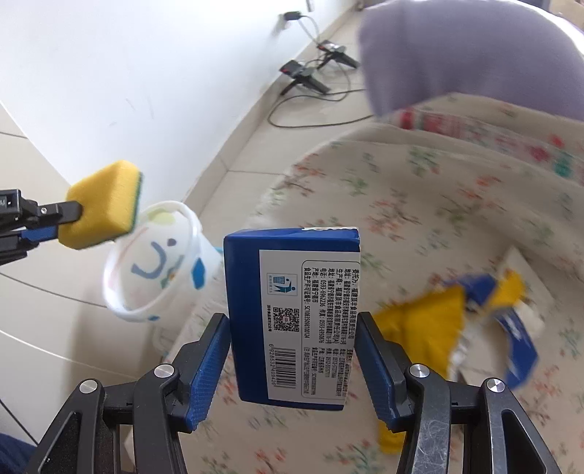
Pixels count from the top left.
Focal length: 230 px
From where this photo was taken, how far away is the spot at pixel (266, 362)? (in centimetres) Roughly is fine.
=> around 10 centimetres
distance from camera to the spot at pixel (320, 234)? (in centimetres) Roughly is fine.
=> around 9 centimetres
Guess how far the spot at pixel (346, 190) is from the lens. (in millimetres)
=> around 257 millimetres
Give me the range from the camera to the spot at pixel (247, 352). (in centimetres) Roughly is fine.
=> around 10 centimetres
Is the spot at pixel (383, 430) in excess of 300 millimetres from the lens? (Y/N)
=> N
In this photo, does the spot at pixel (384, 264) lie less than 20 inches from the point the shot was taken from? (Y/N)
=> Y
